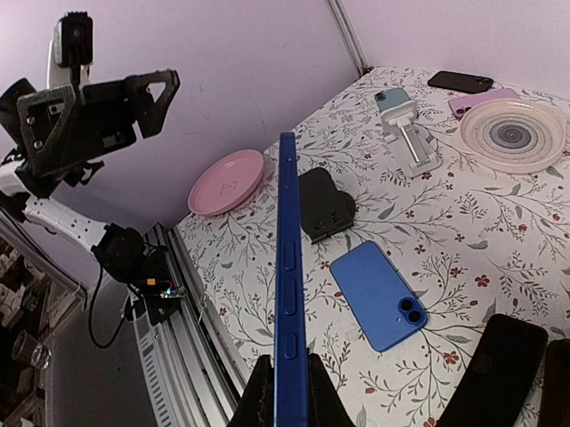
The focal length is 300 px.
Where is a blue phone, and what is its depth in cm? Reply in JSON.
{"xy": [386, 309], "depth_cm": 32.4}
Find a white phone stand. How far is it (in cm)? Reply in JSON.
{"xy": [416, 157], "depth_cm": 43.0}
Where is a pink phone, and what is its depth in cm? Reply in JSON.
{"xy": [461, 104], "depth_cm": 49.4}
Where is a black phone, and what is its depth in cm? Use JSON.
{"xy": [468, 84], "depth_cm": 52.7}
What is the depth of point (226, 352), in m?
0.388
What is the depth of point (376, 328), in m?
0.314
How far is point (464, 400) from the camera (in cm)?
21.5
